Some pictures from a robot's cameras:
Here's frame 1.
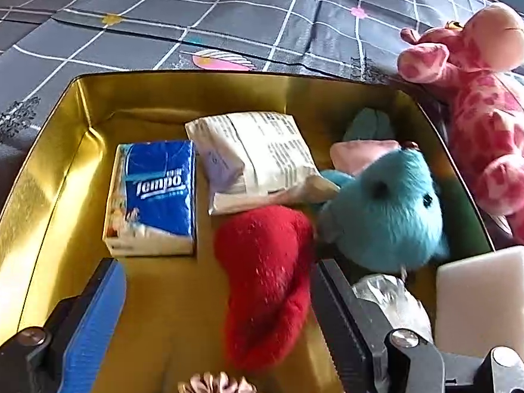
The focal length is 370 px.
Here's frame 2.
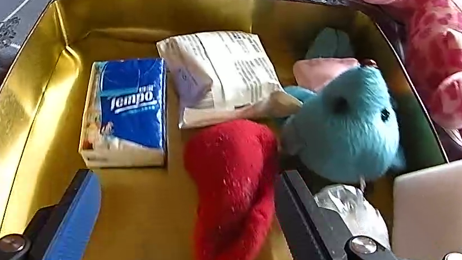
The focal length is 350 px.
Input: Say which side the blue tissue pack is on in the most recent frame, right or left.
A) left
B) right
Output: A) left
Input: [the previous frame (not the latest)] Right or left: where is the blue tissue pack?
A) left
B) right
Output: A) left
